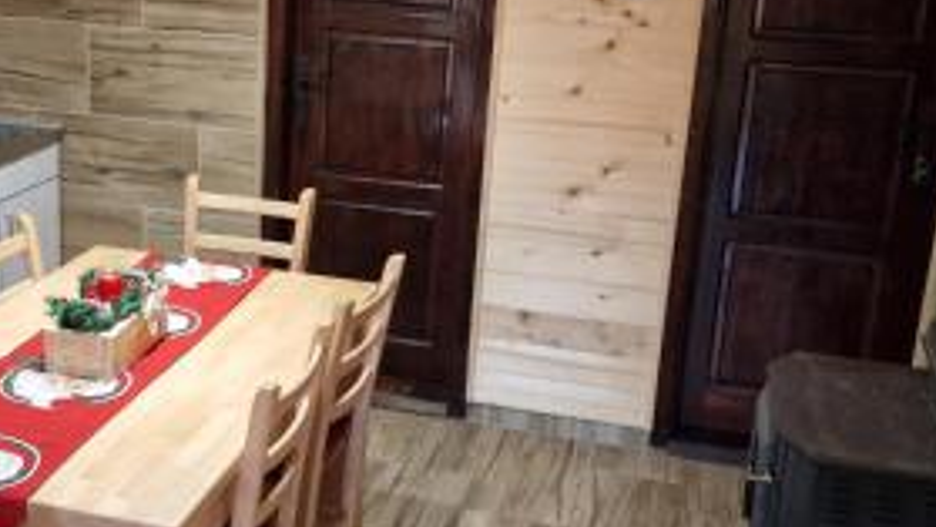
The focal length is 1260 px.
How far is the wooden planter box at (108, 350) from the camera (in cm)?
261.3
